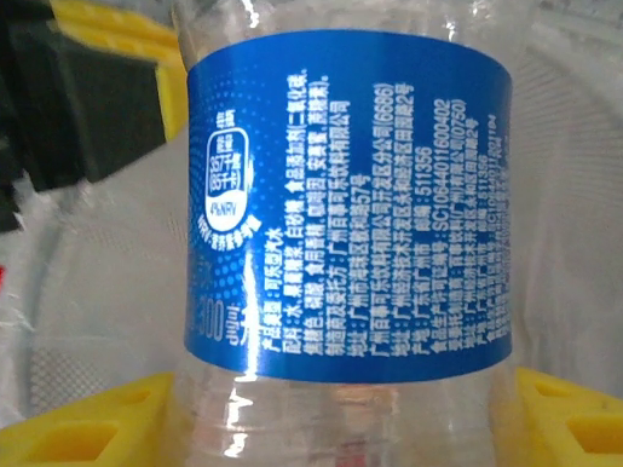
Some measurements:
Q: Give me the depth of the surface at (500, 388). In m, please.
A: The surface at (500, 388) sits about 0.076 metres away.
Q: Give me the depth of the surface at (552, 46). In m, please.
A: The surface at (552, 46) sits about 0.492 metres away.
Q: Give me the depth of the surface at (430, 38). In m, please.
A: The surface at (430, 38) sits about 0.072 metres away.
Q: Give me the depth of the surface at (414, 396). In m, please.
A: The surface at (414, 396) sits about 0.069 metres away.
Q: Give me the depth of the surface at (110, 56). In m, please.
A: The surface at (110, 56) sits about 0.172 metres away.
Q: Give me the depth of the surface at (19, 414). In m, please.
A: The surface at (19, 414) sits about 0.180 metres away.
